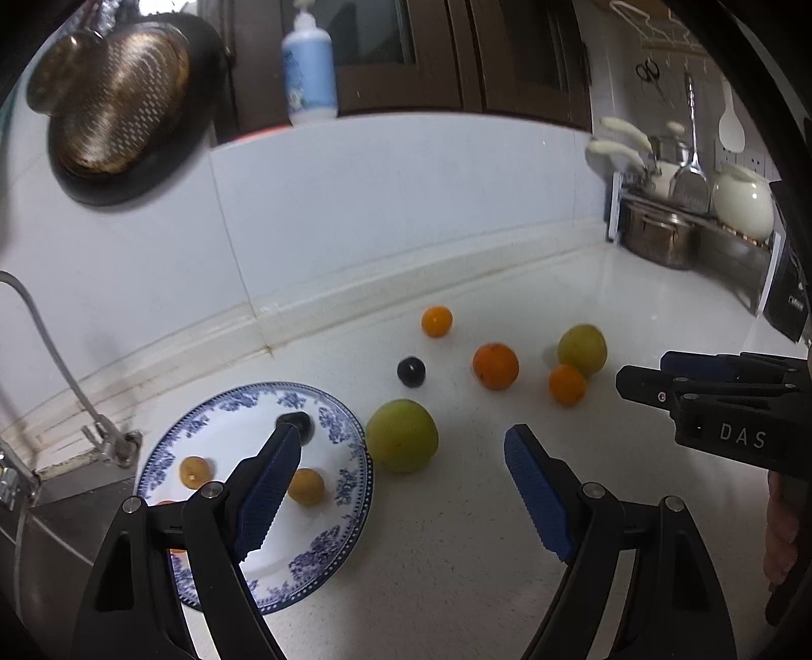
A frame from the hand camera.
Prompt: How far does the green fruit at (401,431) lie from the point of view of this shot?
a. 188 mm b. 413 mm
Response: a

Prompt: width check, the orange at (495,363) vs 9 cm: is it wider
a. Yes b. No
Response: b

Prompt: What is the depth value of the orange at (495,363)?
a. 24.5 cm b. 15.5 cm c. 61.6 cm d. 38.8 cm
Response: a

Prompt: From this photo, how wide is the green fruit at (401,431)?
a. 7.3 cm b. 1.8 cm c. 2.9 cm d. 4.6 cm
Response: d

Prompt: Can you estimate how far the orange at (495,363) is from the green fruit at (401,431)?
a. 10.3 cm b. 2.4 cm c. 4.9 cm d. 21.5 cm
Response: a

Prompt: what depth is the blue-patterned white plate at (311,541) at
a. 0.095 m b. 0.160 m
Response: b

